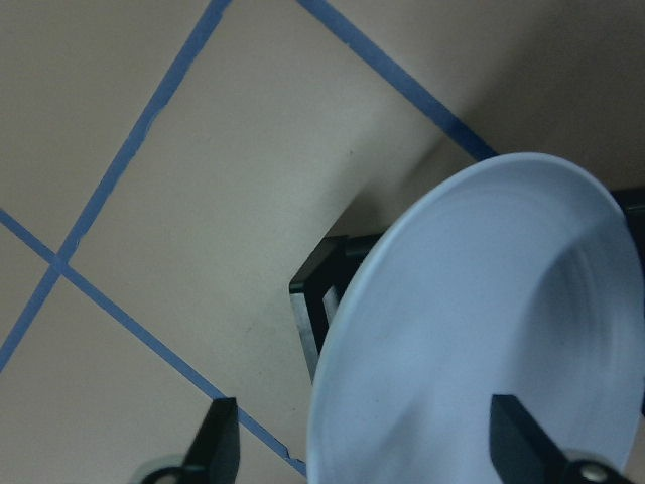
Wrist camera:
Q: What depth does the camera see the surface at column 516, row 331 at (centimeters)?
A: 22.2
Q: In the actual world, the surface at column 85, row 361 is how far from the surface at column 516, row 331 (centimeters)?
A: 30.5
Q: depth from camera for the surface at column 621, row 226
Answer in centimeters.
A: 20.4
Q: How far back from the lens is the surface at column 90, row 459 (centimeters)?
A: 38.0
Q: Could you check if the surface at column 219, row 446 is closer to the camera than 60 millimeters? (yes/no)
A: No
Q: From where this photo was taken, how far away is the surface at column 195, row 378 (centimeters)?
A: 33.2
